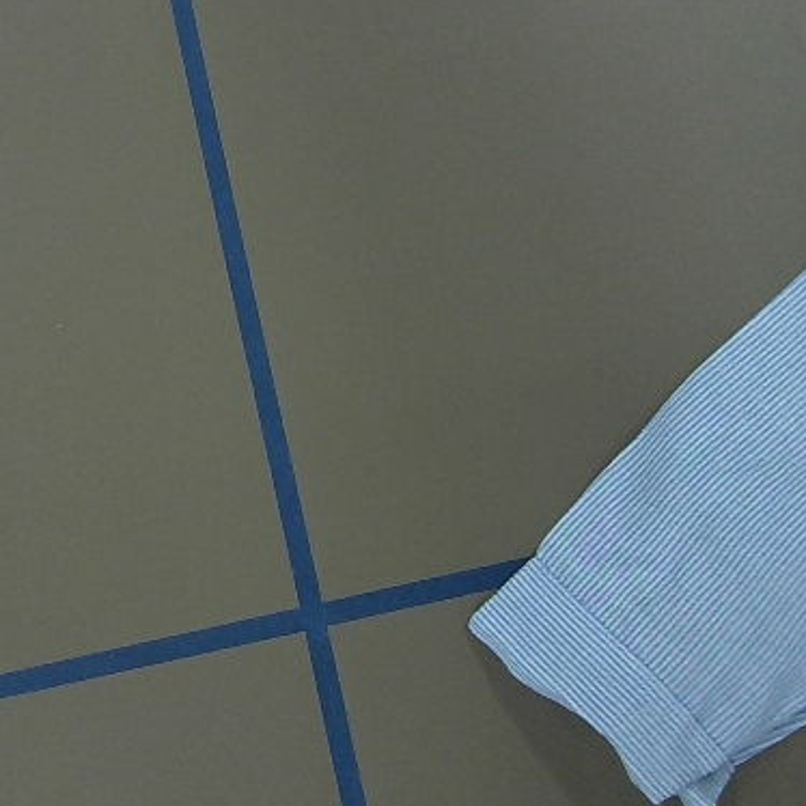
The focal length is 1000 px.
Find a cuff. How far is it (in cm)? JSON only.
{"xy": [559, 651], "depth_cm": 41.2}
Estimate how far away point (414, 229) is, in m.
0.463
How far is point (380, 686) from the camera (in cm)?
42.5
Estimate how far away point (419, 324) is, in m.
0.455
